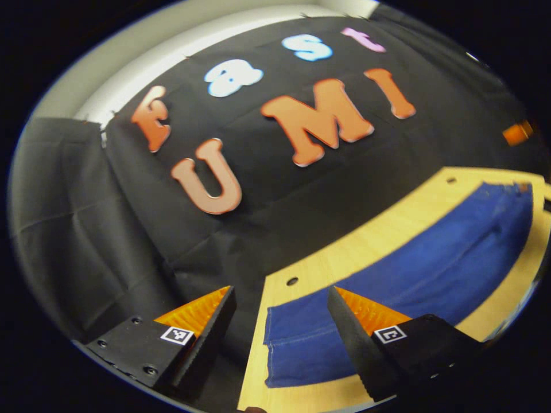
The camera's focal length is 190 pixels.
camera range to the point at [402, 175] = 60.4 centimetres.
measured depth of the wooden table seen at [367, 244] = 62.7 centimetres.
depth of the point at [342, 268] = 58.6 centimetres.
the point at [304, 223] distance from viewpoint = 67.2 centimetres.
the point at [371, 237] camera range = 64.9 centimetres.
